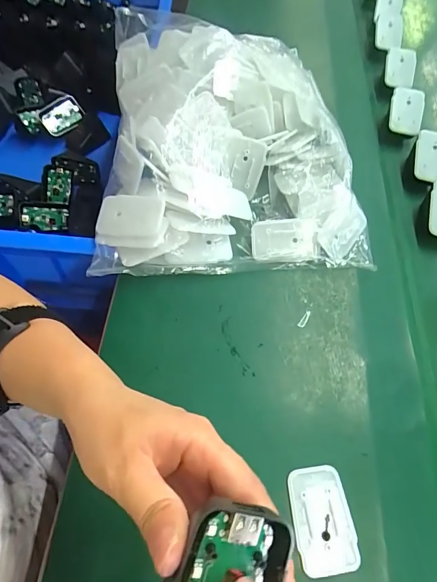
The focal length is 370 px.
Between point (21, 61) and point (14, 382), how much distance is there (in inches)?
23.28

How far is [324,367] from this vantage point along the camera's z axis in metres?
0.345

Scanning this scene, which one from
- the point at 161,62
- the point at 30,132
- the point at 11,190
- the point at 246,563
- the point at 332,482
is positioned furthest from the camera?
the point at 30,132

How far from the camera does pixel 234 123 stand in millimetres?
409

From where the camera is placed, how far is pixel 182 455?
0.605ft

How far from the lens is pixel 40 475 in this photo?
37.1 centimetres

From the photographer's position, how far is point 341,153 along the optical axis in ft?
1.246

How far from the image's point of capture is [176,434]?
18.5 cm

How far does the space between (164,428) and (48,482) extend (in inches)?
10.21

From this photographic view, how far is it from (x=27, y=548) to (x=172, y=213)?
1.044 ft

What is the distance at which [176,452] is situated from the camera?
18.5 centimetres

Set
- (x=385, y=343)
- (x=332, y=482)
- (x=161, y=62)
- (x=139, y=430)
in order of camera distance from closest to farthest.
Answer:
(x=139, y=430) < (x=332, y=482) < (x=385, y=343) < (x=161, y=62)

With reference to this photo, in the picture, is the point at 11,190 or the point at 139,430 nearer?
the point at 139,430

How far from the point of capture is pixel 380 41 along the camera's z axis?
54.3cm

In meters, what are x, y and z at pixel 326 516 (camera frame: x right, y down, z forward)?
(0.083, 0.173, 0.288)

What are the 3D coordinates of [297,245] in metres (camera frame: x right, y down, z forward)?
(0.083, -0.048, 0.386)

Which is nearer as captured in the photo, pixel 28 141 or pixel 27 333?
pixel 27 333

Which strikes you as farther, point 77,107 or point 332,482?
point 77,107

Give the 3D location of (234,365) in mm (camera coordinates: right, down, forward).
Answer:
(15, 68, 342)

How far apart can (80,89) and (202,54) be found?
0.306 m

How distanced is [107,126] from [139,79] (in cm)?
22.8

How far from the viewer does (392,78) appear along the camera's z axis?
50.6cm

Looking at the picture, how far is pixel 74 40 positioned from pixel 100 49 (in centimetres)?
8.8
